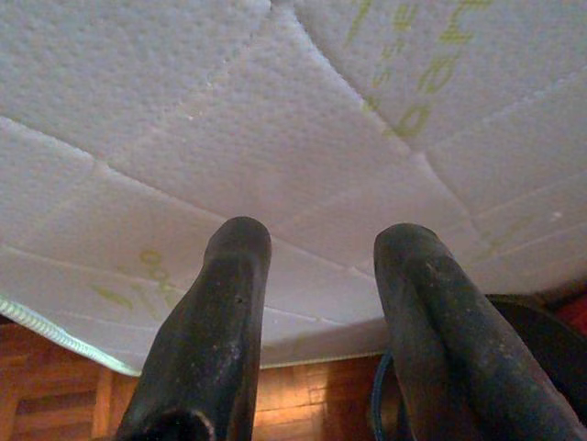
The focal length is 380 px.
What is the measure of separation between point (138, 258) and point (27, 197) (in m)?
0.081

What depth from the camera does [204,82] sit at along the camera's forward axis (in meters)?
0.134

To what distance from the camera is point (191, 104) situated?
5.56 inches

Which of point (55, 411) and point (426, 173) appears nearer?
point (426, 173)

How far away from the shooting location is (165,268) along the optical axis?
10.42 inches

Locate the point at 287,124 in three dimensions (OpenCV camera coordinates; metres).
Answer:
(-0.003, -0.043, 0.158)

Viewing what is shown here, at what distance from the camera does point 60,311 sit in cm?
31.5

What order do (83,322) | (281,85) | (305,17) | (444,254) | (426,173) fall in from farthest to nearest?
1. (83,322)
2. (426,173)
3. (281,85)
4. (305,17)
5. (444,254)

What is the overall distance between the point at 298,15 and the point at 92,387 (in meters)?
0.709

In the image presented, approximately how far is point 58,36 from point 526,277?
480 millimetres

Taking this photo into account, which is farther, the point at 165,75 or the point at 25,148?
the point at 25,148

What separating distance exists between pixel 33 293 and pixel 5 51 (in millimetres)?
218

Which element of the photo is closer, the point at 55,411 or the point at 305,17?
the point at 305,17

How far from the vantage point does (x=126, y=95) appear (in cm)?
13.4

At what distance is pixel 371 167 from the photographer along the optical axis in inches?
7.60

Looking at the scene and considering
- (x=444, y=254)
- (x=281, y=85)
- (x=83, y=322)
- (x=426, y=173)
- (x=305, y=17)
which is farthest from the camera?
(x=83, y=322)

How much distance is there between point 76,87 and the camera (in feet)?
0.420

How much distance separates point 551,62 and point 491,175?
0.255ft

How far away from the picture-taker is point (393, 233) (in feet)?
0.317

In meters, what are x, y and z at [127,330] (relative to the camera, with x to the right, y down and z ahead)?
(-0.174, 0.108, 0.386)

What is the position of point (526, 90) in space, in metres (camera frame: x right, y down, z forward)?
(0.101, -0.059, 0.160)

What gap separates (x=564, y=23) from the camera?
5.24 inches

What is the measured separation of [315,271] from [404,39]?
20.8 centimetres
